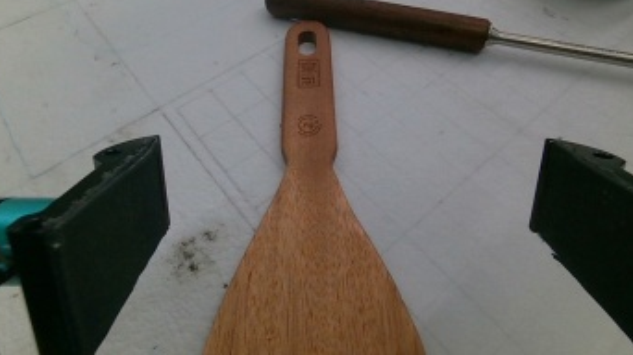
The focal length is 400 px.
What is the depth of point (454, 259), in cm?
15.0
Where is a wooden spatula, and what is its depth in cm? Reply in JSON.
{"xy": [313, 302], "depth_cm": 13.6}
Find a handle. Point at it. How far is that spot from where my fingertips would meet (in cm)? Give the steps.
Where the fingertips would meet: at (345, 155), depth ≈ 11.2 cm
Handle: at (402, 23), depth ≈ 22.1 cm
Forward = object depth - fingertip depth = 22.1 - 11.2 = 10.9 cm
Right of the fingertips ≈ 4.2 cm
Down from the fingertips ≈ -6.7 cm
Straight-line distance = √(forward² + right² + down²) = √(10.9² + 4.2² + (-6.7)²) = 13.5 cm
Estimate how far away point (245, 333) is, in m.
0.131
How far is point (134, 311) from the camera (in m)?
0.142
